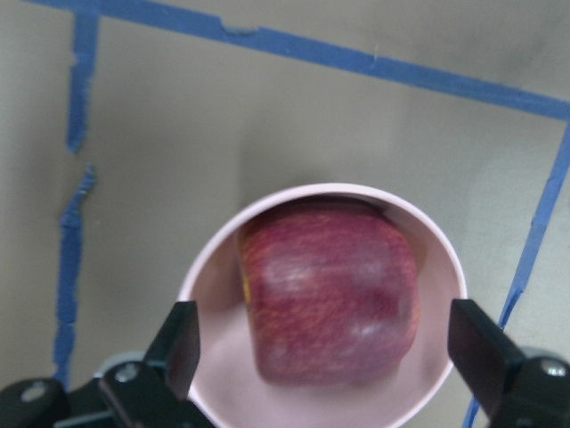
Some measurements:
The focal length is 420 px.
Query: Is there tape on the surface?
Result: Yes, there are strips of tape on the surface.
Query: What's the z-distance of the small pink bowl located at (215, 268) from the camera?
Result: 17.3 cm
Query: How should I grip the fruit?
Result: Grip it gently around its sides so it doesn't bruise or slip.
Query: Quick one: the point at (548, 331) nearer the lens than the dark red apple located at (329, 304)? Return a boolean.
Result: false
Query: is the point at (289, 297) behind the point at (497, 339) depth-wise
Return a boolean.
Result: true
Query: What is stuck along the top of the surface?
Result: It is a strip of blue tape.
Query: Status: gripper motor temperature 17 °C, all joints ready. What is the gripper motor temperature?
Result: The gripper motor temperature is 17 °C.
